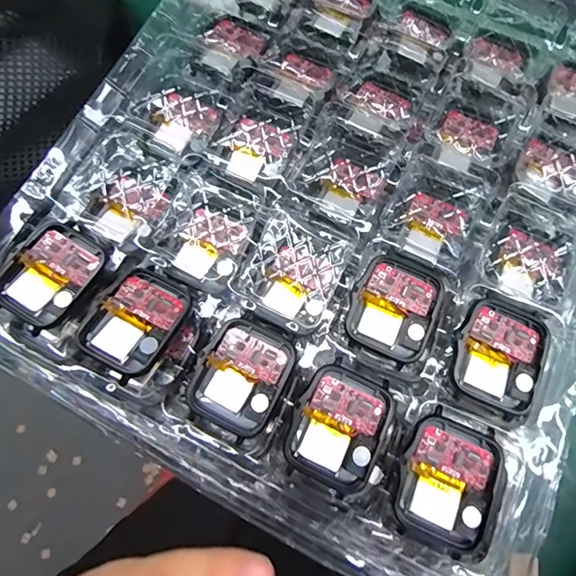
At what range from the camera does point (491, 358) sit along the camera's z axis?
182mm

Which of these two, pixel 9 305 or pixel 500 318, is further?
pixel 9 305

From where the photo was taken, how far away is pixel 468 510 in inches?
6.66

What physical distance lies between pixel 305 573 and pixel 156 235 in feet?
0.884

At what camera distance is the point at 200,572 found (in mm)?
178

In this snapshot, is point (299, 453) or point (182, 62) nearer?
point (299, 453)

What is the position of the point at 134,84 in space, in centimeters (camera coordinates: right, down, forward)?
(-8.1, -11.1, 22.8)

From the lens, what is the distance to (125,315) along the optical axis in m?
0.203

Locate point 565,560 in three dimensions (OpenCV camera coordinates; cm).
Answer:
(15.5, 14.9, 23.7)

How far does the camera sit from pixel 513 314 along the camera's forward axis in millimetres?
182

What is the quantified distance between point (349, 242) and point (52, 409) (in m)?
0.976

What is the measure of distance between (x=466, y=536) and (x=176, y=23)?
0.923 feet

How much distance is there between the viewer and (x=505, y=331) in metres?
0.181

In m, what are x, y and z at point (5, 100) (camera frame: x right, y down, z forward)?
(-0.163, -0.112, 0.258)

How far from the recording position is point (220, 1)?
243 millimetres

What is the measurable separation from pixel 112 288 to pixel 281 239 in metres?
0.080

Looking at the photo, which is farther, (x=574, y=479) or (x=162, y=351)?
(x=574, y=479)

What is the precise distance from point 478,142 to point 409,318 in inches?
4.40

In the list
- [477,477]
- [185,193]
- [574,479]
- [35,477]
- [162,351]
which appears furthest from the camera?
[35,477]

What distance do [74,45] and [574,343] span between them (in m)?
0.330

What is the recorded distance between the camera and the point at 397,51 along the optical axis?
0.739 ft

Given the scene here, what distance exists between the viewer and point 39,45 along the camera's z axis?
25.6cm

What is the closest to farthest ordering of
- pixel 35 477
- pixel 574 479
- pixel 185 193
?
pixel 185 193 → pixel 574 479 → pixel 35 477
